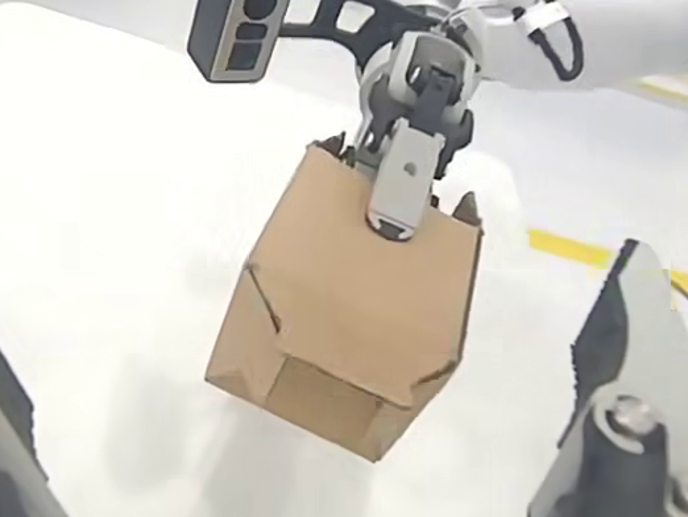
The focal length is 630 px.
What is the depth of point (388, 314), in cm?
22.6
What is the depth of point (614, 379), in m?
0.091
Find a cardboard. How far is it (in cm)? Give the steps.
Pixel: (342, 334)
Edges: (252, 249), (462, 349)
Apparent size = √((462 − 252)² + (349 − 249)²) = 233 px
True size ≈ 8.3 cm
Distance from the camera = focal length × true size / apparent size = 630 × 8.3 / 233 = 22.4 cm
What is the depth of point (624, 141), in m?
2.424
